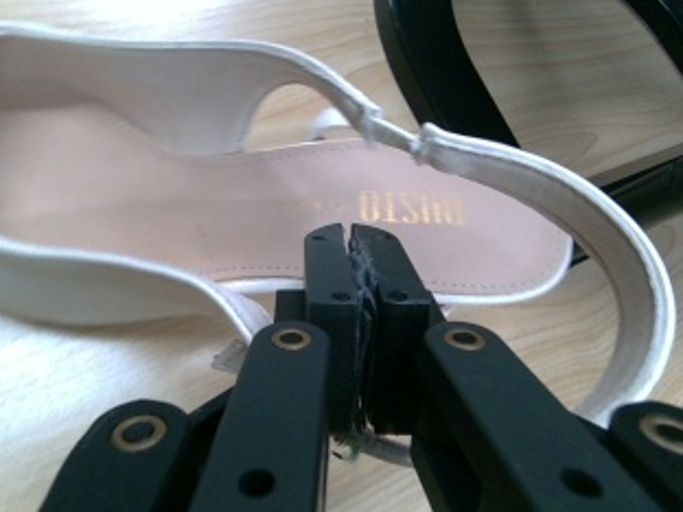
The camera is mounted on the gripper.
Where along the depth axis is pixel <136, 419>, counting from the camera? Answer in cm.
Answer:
Looks like 6cm.
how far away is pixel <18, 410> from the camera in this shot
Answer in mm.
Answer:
126mm, roughly.
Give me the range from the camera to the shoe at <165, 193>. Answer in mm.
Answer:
Roughly 163mm.
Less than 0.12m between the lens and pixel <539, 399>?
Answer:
Yep.
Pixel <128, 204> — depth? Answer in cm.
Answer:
Somewhere near 16cm.
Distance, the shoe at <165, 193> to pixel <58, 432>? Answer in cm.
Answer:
I'd say 8cm.
